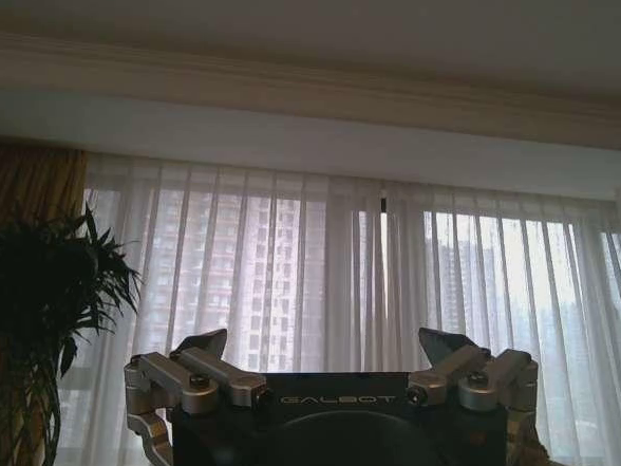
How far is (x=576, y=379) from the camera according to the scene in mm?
2780

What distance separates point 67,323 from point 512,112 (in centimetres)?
233.5

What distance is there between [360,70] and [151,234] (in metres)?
1.592

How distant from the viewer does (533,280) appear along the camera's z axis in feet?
9.683

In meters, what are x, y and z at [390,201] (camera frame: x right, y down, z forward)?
(0.568, -0.224, 2.975)

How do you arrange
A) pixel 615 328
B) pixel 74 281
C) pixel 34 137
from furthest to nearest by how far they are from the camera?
1. pixel 615 328
2. pixel 34 137
3. pixel 74 281

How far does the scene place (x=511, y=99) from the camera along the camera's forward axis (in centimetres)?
214.5

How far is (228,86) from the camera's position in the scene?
6.435 feet

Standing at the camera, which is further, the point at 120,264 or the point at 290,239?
the point at 290,239

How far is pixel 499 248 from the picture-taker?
2.992 meters

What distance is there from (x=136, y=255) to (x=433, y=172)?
1.939m

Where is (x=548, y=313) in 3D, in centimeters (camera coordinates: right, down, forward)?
(165.3, 55.8, 288.9)

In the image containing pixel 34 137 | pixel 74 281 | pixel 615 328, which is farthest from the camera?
pixel 615 328

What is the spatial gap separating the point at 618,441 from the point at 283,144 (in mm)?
2868

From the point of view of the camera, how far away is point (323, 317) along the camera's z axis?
263.6 cm

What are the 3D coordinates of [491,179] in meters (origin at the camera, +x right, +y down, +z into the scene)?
(1.169, -0.347, 2.704)

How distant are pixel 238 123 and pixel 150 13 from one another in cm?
60.2

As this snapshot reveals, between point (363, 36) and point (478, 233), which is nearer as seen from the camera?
point (363, 36)

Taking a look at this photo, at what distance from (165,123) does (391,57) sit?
1.163m

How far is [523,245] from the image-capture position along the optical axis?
3026 mm

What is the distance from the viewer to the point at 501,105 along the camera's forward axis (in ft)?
7.029

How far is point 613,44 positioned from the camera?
181.3 centimetres

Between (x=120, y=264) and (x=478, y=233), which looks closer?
(x=120, y=264)
